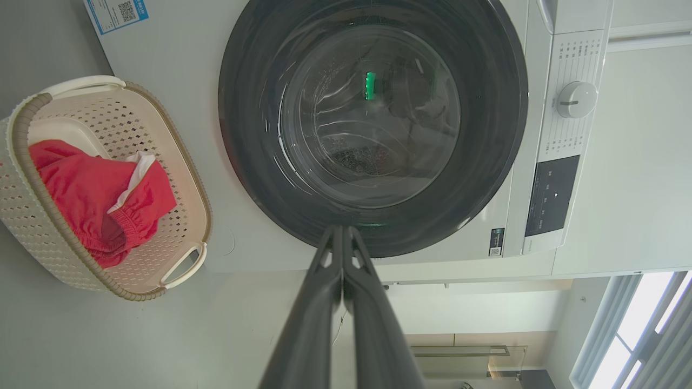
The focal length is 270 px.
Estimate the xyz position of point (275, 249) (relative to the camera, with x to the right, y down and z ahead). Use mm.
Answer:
(-146, 87, 538)

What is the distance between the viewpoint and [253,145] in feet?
1.35

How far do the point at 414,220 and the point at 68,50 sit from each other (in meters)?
0.62

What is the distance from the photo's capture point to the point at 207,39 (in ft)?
1.25

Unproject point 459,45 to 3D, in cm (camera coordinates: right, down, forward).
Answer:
(15.0, -21.9, 34.8)

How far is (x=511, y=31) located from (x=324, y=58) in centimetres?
24.7

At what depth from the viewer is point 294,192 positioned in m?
0.44

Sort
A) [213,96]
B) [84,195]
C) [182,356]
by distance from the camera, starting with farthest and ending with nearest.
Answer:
[182,356] > [213,96] > [84,195]

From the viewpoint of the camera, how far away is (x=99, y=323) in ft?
1.28

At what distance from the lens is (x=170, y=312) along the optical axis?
539 mm

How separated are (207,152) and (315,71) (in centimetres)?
23.2

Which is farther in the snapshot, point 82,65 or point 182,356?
point 182,356

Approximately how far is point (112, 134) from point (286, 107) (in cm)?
25.9

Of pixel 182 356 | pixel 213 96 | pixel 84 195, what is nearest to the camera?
pixel 84 195

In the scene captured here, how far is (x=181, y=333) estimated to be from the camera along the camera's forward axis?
1.880 feet

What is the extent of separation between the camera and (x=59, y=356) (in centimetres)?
33.2

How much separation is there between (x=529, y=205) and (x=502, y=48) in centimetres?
26.8

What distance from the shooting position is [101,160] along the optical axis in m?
0.32

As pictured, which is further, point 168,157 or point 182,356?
point 182,356

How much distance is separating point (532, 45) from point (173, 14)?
1.691 feet

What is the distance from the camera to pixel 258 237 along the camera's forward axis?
52.9 centimetres

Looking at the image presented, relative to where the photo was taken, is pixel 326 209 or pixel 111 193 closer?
pixel 111 193

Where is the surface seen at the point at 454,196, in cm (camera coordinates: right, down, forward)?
(17.4, -1.7, 42.9)
